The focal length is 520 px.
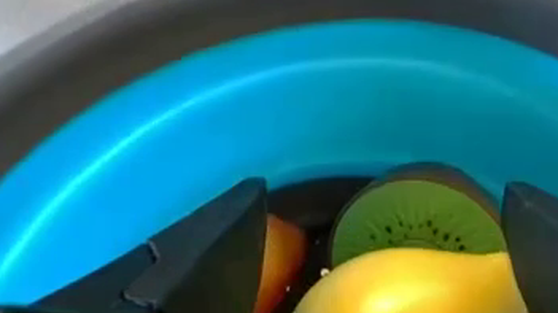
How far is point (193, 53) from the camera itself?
4.31 inches

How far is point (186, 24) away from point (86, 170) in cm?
3.9

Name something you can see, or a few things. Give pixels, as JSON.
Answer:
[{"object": "cut kiwi", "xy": [422, 218]}]

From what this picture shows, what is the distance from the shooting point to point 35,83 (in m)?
0.100

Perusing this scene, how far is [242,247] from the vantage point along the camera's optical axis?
0.295ft

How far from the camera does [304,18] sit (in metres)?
0.108

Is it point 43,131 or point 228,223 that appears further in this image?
point 43,131

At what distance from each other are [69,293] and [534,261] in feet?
0.239

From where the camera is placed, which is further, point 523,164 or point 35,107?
point 523,164

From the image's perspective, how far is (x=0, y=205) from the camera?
0.108m

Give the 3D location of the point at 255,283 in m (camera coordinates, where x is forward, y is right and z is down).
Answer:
(0.100, -0.004, 0.024)

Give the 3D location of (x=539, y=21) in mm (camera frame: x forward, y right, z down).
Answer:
(102, 55, -29)

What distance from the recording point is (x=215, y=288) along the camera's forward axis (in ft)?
0.258

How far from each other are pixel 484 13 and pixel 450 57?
13 mm

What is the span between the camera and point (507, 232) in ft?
0.323

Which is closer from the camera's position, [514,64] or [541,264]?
[541,264]

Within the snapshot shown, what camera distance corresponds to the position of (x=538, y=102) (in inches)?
4.50

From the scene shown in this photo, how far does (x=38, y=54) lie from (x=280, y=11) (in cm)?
4.7
